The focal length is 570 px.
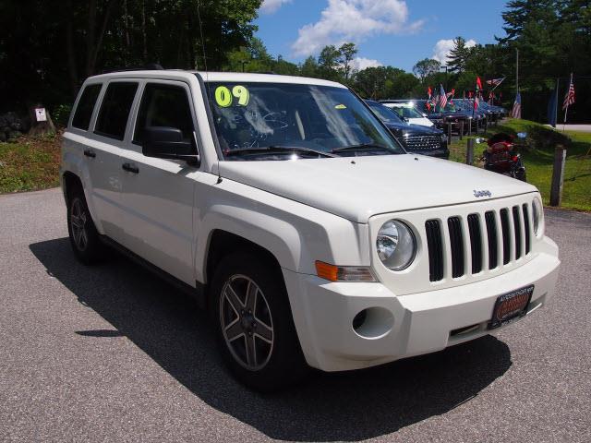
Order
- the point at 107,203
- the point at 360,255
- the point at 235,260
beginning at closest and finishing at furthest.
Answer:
1. the point at 360,255
2. the point at 235,260
3. the point at 107,203

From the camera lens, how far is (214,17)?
92.0 feet

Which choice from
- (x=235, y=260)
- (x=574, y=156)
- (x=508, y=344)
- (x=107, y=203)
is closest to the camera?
(x=235, y=260)

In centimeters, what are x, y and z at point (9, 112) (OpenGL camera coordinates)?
(-910, 348, -1814)

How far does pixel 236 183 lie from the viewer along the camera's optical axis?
11.6 ft

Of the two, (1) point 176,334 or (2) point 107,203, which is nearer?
(1) point 176,334

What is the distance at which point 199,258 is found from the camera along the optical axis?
3771 mm

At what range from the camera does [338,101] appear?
471cm

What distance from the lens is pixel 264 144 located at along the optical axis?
3934 mm

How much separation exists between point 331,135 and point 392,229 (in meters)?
1.53

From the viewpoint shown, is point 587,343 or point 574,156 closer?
point 587,343

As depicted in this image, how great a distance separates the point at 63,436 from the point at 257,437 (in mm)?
1025

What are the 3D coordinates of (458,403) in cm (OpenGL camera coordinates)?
(96, -108, -337)

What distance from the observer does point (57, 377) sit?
3.67m

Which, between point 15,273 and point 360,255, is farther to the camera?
point 15,273

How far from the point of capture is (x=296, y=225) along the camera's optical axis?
2.99 meters

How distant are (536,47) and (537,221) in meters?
76.6

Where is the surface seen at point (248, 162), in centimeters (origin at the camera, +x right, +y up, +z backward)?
(-30, 38, -369)

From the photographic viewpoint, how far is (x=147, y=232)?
4465 millimetres

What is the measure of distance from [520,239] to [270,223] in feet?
5.27

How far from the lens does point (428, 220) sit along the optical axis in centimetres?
303

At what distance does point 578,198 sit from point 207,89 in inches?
415

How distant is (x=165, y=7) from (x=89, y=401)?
26.9 metres
